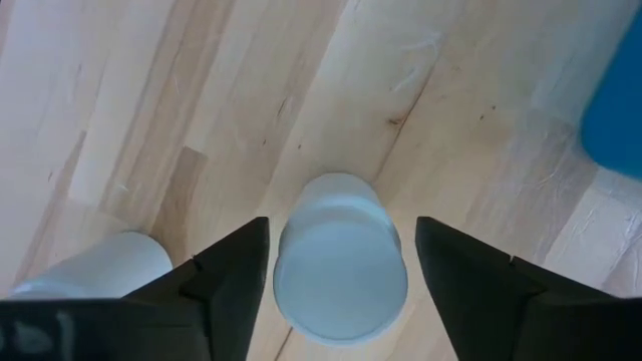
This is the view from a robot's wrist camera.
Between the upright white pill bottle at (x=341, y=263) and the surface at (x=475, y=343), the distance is 1.4 inches.
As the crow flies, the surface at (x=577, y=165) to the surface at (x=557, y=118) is 0.9 inches.
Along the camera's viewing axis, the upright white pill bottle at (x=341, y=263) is 3.4 inches out.
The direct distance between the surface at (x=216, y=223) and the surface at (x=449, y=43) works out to 5.2 inches.
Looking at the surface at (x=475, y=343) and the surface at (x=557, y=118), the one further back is the surface at (x=557, y=118).
